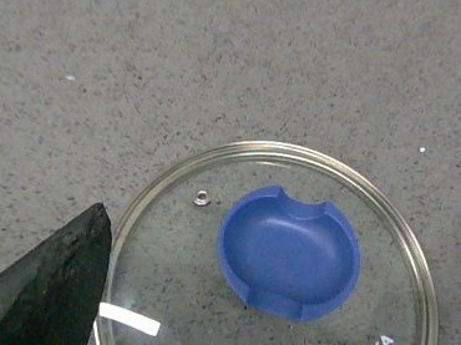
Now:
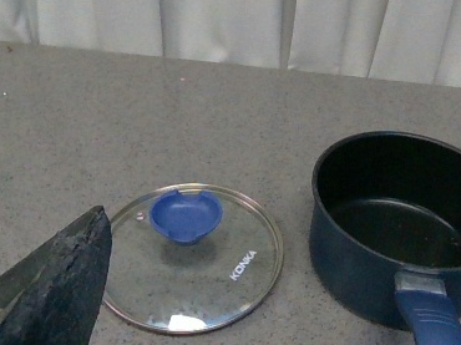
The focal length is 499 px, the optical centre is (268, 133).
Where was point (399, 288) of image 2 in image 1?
out of view
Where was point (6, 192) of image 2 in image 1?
[3, 73]
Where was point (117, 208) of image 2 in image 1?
[167, 160]
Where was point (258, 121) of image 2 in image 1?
[420, 47]
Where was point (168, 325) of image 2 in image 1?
out of view
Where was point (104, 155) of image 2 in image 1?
[169, 44]
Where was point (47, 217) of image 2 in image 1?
[54, 141]
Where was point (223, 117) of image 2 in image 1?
[366, 25]
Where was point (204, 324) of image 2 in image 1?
out of view
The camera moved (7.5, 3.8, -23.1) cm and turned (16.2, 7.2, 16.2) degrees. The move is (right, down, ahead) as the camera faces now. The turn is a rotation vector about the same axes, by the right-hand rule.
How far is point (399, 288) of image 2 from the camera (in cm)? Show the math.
Same point in image 1: out of view, so can't triangulate
Depth by eye ≈ 34.4 cm
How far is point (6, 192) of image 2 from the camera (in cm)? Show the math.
Same point in image 1: (3, 73)
Lens distortion: small
Corrected for the turn = (3, 73) rotated by (-16.2, -7.2, -16.2) degrees = (-79, 310)
Shift in y = 310 − 192 = 118 px
Pixels from centre = 310 − 133 = 177 px
Depth = (focal length × move down − pixels from centre × move ahead) ÷ shift = (499 × 3.8 − 177 × (-23.1)) ÷ 118 = (1896.2 − (-4088.7)) ÷ 118 = 5984.9 ÷ 118 = 50.7 cm
